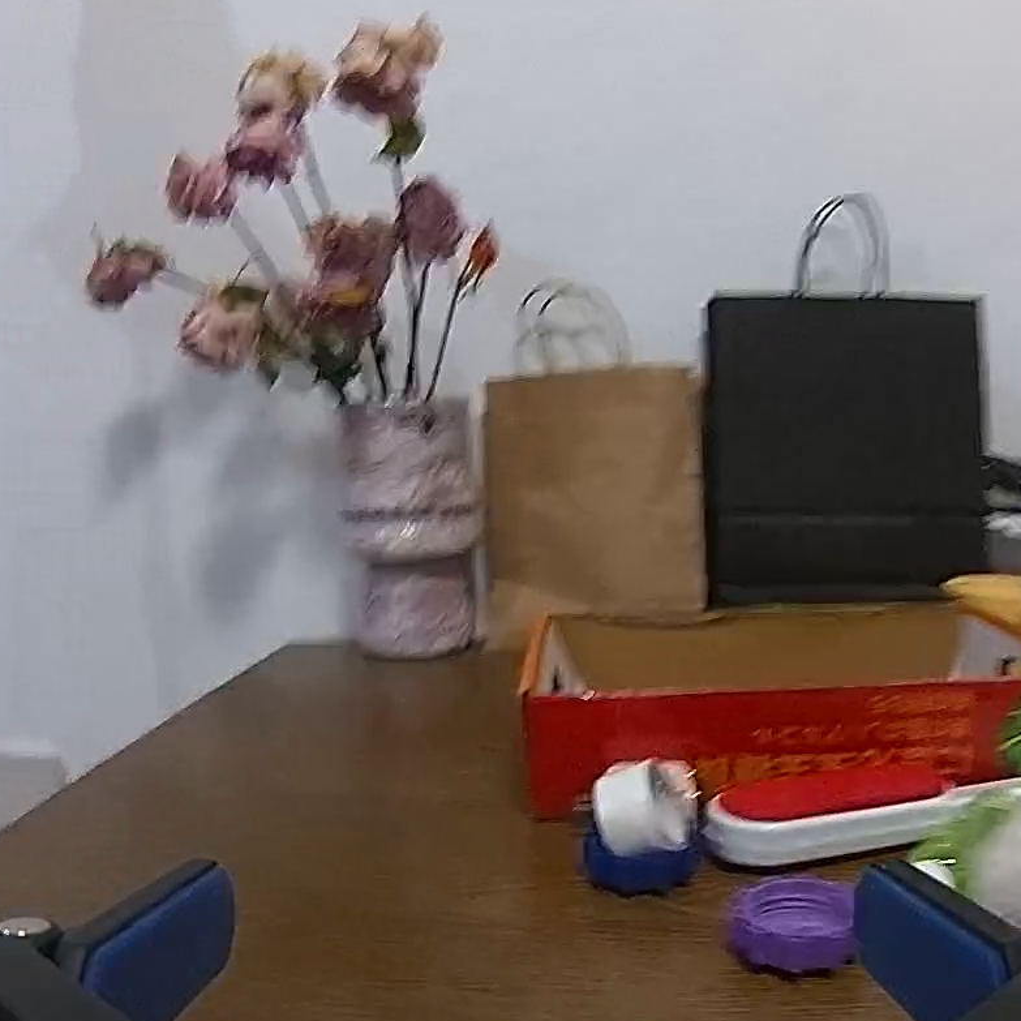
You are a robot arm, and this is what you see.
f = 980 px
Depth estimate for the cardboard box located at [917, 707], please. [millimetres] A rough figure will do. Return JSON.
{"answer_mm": 484}

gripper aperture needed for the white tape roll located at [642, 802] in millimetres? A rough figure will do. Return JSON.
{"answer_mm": 39}

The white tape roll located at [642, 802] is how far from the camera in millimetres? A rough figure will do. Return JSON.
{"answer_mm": 407}

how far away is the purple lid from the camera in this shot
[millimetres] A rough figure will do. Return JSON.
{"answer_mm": 345}

